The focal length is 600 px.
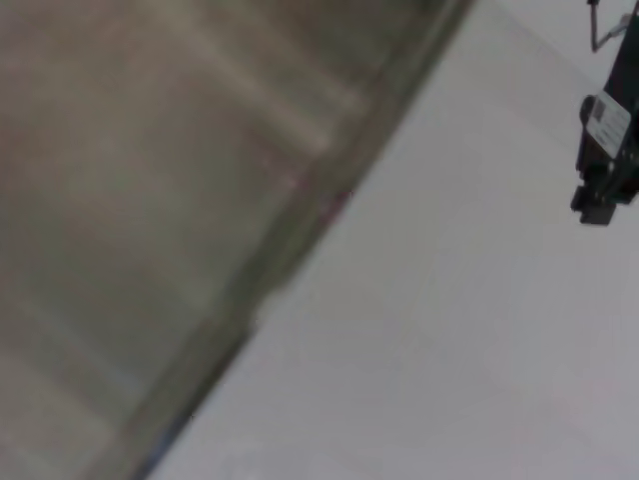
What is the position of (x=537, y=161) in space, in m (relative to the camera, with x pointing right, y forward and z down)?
(0.196, 0.564, -0.074)

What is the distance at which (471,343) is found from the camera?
50.9 centimetres

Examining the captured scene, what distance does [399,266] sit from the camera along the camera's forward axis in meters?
0.498

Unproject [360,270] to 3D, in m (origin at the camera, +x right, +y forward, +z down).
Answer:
(0.028, 0.490, 0.024)

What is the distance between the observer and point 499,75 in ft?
1.901

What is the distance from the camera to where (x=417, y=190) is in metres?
0.520

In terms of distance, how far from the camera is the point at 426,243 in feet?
1.671

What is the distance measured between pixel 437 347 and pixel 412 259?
7.5 centimetres

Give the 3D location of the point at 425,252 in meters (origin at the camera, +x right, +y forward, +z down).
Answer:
(0.084, 0.507, 0.009)

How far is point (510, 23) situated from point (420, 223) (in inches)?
9.90

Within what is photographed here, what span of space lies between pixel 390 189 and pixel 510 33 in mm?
229

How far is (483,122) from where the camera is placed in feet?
1.825

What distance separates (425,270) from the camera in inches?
19.90

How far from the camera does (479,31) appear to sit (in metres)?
0.601

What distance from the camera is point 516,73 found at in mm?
592

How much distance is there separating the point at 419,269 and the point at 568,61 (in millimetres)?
292
